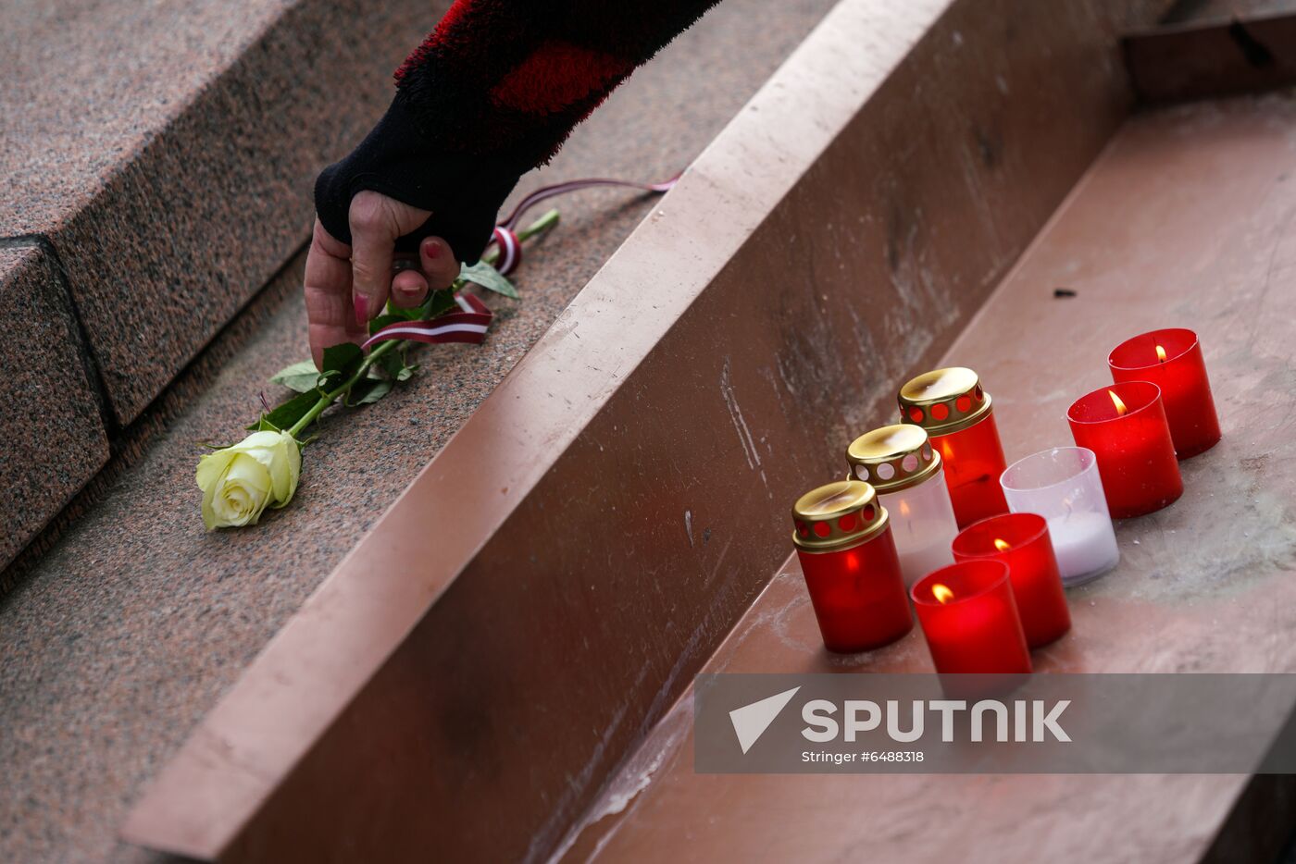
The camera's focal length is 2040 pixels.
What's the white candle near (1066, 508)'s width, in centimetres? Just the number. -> 5.5
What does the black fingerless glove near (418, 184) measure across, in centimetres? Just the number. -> 10.0
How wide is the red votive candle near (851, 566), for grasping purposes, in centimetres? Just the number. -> 5.5
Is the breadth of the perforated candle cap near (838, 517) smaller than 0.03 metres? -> Nope
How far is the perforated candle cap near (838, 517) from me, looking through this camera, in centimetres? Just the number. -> 119.0
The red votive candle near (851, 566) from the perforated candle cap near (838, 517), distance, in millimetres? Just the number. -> 34
